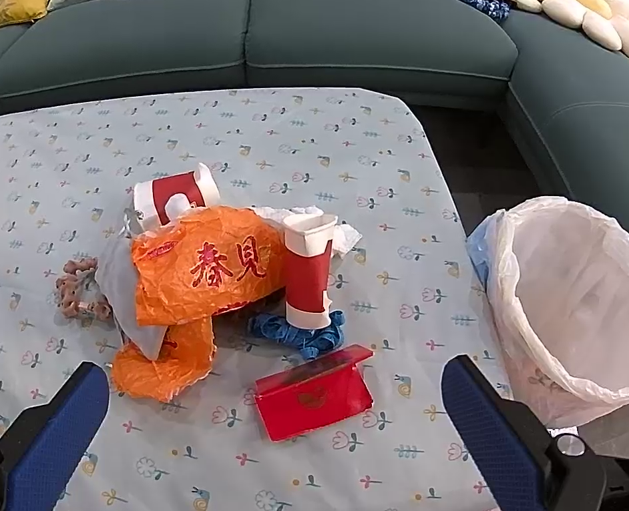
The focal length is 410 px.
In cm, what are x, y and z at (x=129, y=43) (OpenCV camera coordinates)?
(-42.9, -50.5, 80.7)

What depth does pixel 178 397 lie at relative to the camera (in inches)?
12.23

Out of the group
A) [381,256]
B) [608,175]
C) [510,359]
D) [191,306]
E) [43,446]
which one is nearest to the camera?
[43,446]

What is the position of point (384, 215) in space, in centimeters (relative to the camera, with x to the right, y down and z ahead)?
(7.6, -4.2, 43.9)

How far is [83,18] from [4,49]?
260 mm

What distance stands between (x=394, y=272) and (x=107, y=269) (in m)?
0.265

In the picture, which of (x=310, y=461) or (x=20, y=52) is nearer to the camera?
(x=310, y=461)

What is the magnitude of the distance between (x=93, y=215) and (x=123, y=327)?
0.570 feet

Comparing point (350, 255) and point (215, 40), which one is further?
point (215, 40)

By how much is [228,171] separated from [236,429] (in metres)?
0.291

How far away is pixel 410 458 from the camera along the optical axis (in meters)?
0.295

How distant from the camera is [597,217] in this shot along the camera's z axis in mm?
429

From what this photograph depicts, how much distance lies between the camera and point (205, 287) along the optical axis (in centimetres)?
29.3

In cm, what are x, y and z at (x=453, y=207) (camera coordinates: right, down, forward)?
(16.1, -5.4, 45.5)

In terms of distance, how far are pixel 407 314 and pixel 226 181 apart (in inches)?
9.71

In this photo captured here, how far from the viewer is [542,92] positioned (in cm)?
80.2

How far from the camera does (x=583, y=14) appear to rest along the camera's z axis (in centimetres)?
94.5

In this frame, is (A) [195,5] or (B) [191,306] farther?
(A) [195,5]

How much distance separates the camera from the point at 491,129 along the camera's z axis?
47.74 inches

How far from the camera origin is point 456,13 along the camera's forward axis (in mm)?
912

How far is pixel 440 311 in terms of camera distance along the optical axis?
0.375m

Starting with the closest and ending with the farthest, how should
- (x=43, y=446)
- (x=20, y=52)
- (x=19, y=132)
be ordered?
(x=43, y=446) < (x=19, y=132) < (x=20, y=52)

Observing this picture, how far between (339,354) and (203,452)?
5.26 inches
